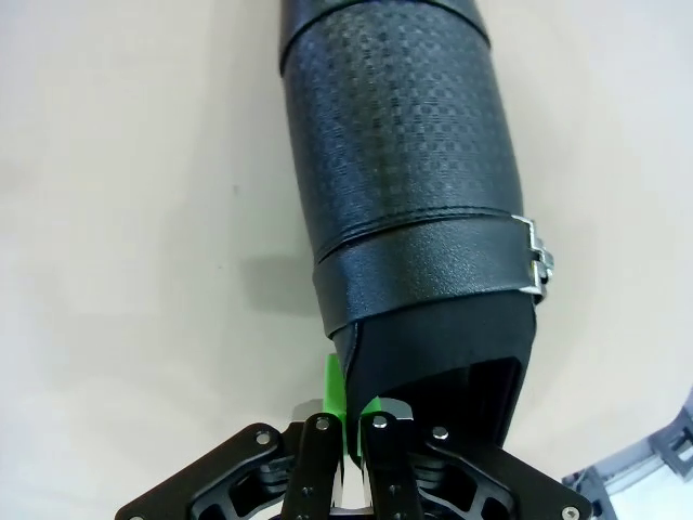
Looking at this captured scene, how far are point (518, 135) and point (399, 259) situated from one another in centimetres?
11.8

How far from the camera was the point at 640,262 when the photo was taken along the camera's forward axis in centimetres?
21.1

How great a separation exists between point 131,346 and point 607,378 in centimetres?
34.0

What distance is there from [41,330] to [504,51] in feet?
0.999

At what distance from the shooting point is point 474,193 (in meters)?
0.099

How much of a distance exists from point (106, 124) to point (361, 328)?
0.151 m

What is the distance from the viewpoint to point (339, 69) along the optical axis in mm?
104

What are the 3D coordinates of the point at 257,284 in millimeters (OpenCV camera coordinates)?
(-45, 8, 193)

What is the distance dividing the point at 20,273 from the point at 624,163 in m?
0.360

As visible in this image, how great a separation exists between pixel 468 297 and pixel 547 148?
0.126 metres

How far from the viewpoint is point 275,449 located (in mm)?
92

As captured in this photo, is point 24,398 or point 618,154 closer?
point 618,154

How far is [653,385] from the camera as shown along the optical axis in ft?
0.895

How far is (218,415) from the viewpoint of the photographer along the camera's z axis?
0.231m

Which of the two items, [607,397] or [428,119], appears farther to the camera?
[607,397]

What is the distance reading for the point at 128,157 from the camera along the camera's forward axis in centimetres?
16.0

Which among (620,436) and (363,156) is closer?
(363,156)

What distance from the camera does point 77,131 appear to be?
0.494 feet

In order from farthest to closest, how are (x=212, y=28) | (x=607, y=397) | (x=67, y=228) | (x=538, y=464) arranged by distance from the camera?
(x=538, y=464)
(x=607, y=397)
(x=67, y=228)
(x=212, y=28)

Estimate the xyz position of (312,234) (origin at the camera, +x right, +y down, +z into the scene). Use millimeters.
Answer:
(-10, -10, 116)

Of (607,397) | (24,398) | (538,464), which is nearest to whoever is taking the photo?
(24,398)

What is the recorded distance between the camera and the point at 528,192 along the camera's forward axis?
18.4 centimetres

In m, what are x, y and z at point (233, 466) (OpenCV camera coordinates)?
(-0.028, 0.049, 0.086)
